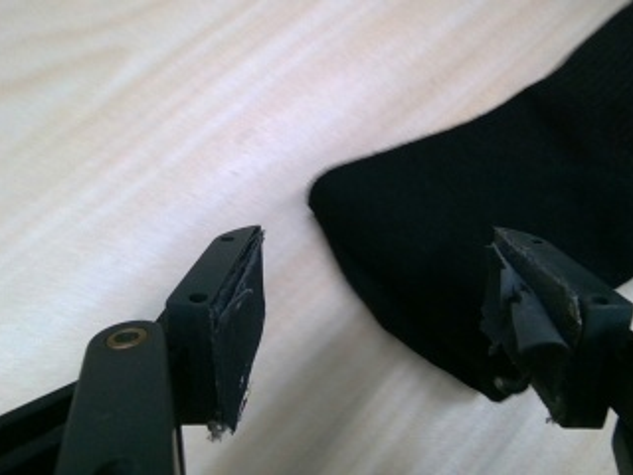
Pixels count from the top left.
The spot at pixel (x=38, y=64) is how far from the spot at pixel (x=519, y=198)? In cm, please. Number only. 18.6
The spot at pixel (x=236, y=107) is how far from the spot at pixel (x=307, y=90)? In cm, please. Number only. 2.9
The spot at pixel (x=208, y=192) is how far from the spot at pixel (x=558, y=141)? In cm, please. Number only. 13.7
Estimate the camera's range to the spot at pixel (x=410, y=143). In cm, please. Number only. 16.3
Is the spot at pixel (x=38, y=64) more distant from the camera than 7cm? yes
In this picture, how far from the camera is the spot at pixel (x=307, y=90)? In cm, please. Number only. 16.9
